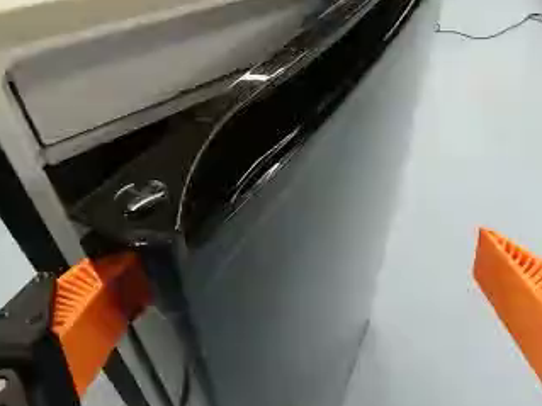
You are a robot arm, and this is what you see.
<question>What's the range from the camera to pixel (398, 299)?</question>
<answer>92.1 centimeters.</answer>
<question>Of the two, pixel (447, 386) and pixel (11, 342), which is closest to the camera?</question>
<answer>Pixel (11, 342).</answer>
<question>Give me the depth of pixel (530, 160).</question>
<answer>131.3 centimeters.</answer>
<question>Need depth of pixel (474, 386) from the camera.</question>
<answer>78.6 centimeters.</answer>
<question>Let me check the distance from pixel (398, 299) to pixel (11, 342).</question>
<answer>89.1 centimeters.</answer>
